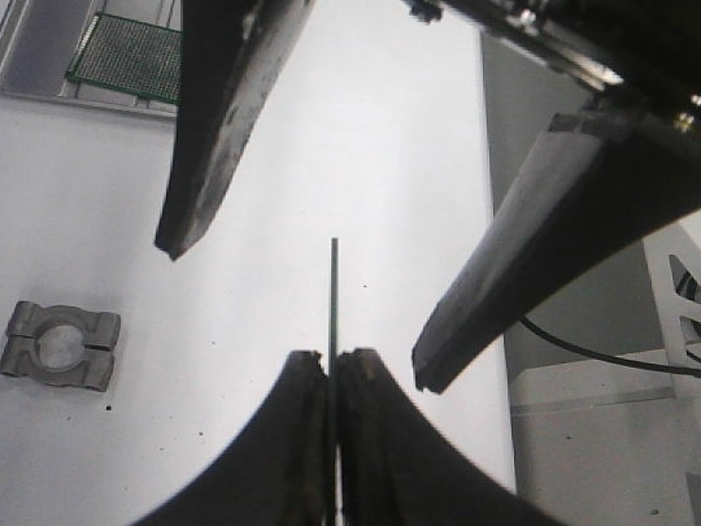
Input: Need depth of the point at 170,116 from the camera. Measure in centimetres. Just the number.
Output: 39.8
Input: For my depth test, please say which of the point at 85,213 and the point at 68,472 is the farther object.
Output: point at 85,213
Input: Give me the depth of the point at 22,513. Measure in centimetres. Just the number.
Output: 29.6
Input: Depth order question: does the point at 183,216 come after the point at 22,485 going away from the camera? Write 1 for yes and 0 for no.
Output: 0
Input: What's the z-distance of the point at 465,464 from the camera, in centimetres? Just the number.
Output: 8.2
